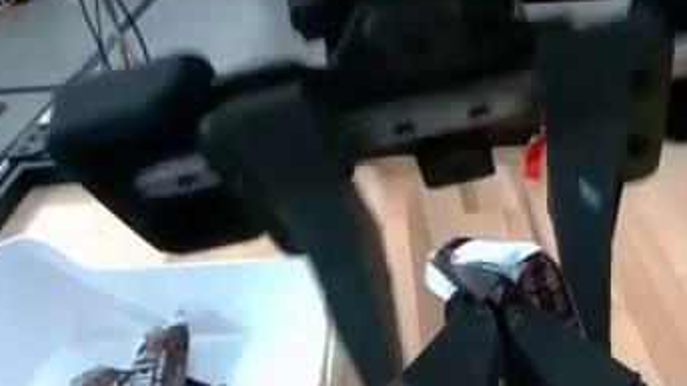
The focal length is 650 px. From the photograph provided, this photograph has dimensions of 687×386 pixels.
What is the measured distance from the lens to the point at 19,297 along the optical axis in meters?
0.385

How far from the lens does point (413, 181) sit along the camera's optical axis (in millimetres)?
533

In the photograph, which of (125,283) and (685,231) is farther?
(685,231)

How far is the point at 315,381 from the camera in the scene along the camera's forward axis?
26.9cm

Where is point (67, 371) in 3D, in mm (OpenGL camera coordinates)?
(-158, -104, -400)

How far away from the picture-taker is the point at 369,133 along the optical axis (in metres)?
0.171

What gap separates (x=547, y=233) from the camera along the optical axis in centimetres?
45.6

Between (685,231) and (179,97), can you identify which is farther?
(685,231)

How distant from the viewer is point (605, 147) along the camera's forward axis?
13.1 cm

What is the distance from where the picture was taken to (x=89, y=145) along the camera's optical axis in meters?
0.163

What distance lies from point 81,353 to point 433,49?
1.093 ft

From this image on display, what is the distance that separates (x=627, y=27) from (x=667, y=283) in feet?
1.049

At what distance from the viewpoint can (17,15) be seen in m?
3.925

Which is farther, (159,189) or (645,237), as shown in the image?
(645,237)

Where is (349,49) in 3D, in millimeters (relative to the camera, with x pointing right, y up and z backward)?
(2, 35, -163)

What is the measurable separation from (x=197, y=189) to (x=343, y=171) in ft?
0.169

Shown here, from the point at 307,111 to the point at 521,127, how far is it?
0.061 m

